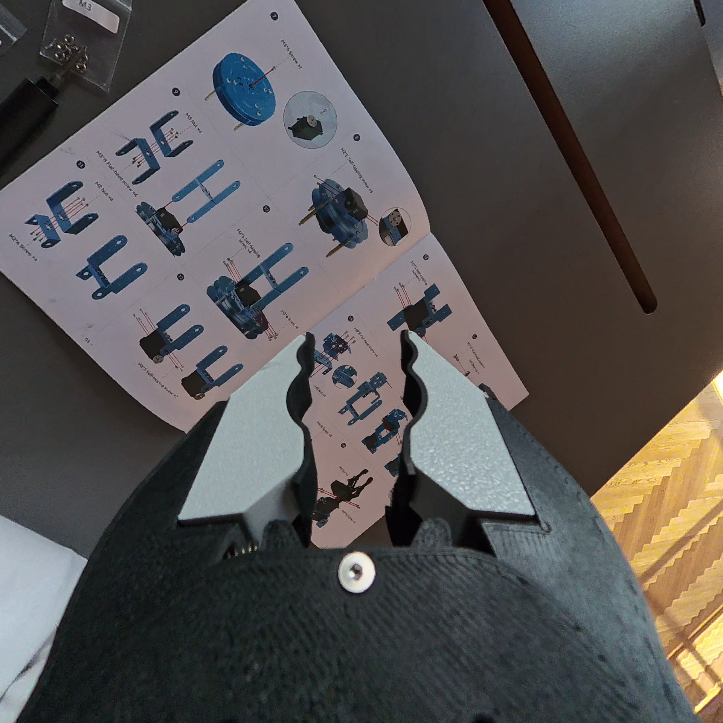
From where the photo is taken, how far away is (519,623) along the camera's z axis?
4.5 centimetres

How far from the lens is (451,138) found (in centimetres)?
26.2

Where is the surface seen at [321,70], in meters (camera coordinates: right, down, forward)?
(-0.030, -0.220, 0.229)

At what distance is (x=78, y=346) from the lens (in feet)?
0.782

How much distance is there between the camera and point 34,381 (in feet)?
0.778

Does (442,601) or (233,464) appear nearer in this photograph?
(442,601)

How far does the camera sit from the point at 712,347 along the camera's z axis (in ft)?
1.263

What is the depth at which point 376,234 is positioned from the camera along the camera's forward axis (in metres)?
0.255

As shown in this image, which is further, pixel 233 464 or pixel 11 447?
pixel 11 447

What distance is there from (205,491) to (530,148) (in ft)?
1.187

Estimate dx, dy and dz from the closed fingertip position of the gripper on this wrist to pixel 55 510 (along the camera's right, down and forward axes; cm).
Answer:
(-26.3, 14.2, 10.9)

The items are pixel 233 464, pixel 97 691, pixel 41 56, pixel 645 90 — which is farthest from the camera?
pixel 645 90

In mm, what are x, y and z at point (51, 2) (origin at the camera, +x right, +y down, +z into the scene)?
(-197, -228, 193)

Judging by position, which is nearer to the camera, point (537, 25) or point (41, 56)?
point (41, 56)

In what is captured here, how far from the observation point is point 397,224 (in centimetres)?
25.7

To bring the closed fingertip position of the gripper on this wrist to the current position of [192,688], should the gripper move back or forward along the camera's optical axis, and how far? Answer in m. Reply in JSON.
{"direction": "back", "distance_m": 0.114}

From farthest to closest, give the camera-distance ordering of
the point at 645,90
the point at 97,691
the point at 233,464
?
1. the point at 645,90
2. the point at 233,464
3. the point at 97,691

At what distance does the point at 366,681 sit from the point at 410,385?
7.7 cm

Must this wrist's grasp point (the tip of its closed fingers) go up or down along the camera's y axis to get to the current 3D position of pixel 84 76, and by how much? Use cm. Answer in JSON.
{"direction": "up", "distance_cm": 17.8}

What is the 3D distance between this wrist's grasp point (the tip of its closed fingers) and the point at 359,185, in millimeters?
156

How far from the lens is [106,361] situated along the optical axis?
24.1 centimetres

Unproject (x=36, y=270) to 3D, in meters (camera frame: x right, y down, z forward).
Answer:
(-0.237, -0.066, 0.222)

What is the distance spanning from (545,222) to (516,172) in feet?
0.187

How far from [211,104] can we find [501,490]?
0.299m

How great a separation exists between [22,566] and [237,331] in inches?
10.06

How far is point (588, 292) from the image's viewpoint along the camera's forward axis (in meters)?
0.327

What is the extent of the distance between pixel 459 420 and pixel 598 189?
1.170 feet
